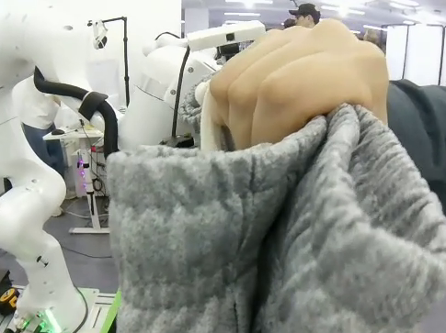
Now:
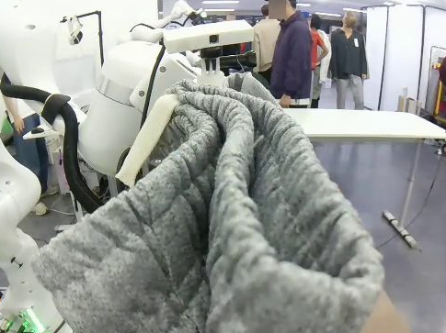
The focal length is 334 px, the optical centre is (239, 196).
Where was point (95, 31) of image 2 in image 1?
[119, 37]
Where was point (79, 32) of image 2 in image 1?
[104, 37]
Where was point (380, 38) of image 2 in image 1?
[399, 57]
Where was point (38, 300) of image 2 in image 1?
[58, 301]
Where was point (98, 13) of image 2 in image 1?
[124, 19]
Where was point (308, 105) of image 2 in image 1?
hidden
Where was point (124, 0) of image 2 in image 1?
[148, 7]
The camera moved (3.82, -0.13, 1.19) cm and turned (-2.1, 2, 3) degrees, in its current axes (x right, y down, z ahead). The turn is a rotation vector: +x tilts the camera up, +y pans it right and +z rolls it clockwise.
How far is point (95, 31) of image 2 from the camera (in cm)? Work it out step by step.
In image 1: (119, 37)
Lens distortion: too large to triangulate
Estimated depth ≈ 211.5 cm
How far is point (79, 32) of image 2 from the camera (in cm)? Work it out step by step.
In image 1: (104, 37)
Lens distortion: too large to triangulate
Estimated depth ≈ 208.5 cm
